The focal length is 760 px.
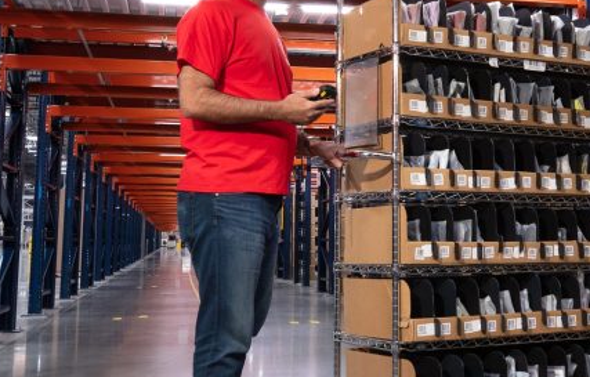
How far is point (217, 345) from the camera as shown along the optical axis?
337 cm

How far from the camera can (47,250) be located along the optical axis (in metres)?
14.4

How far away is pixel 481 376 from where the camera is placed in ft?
13.3

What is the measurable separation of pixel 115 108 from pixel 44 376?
7.60 meters

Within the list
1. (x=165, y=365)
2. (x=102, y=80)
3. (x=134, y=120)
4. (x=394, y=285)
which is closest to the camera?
(x=394, y=285)

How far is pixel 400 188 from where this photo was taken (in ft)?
12.9

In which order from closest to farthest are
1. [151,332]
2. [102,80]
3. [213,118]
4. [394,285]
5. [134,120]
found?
[213,118] < [394,285] < [151,332] < [102,80] < [134,120]

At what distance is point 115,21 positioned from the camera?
963cm

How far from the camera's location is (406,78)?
4.12 meters

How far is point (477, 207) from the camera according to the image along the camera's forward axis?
435 centimetres

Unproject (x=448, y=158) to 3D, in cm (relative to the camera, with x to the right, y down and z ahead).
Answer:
(86, -17, 415)

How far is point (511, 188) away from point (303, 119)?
1574 mm

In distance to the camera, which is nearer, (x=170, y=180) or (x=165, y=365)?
(x=165, y=365)

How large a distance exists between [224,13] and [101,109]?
445 inches

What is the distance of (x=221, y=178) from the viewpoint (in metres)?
3.35

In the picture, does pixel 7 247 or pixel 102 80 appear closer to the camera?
pixel 7 247

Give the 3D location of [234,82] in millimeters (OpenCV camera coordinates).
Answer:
(-259, -471, 3405)

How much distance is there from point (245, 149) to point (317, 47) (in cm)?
749

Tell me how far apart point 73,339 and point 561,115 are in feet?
25.6

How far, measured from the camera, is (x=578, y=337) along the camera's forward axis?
447 centimetres

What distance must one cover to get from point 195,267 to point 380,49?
1.59 metres

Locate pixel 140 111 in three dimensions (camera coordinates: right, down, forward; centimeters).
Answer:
(-282, -146, 1469)

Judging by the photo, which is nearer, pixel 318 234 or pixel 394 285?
pixel 394 285
